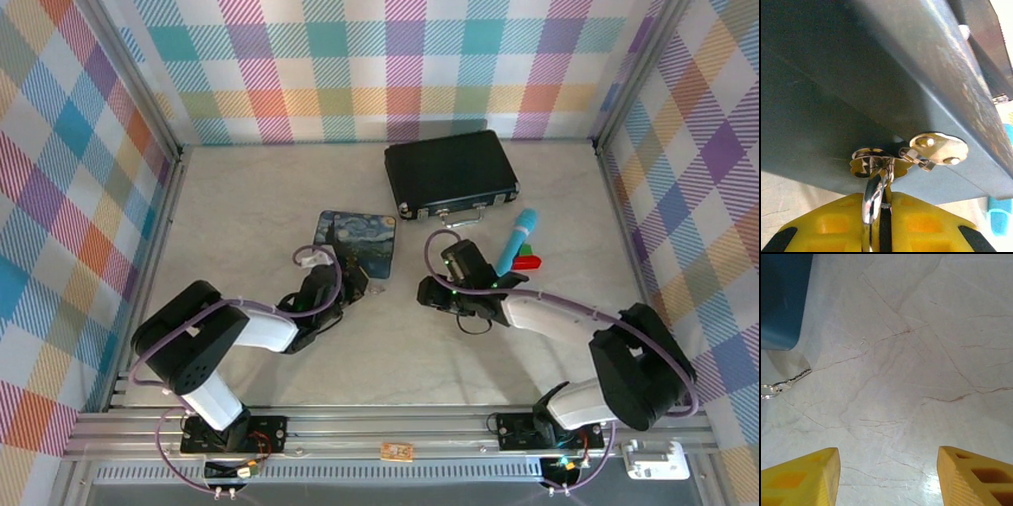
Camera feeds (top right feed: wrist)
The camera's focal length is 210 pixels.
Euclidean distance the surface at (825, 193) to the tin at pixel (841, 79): 4.0 inches
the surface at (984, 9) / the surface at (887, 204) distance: 14.8 inches
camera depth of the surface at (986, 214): 12.8 inches
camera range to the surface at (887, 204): 2.9 inches
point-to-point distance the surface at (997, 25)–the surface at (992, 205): 13.3 inches
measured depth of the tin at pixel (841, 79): 1.7 inches
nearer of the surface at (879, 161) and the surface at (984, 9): The surface at (879, 161)
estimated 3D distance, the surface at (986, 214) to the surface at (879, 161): 12.6 inches
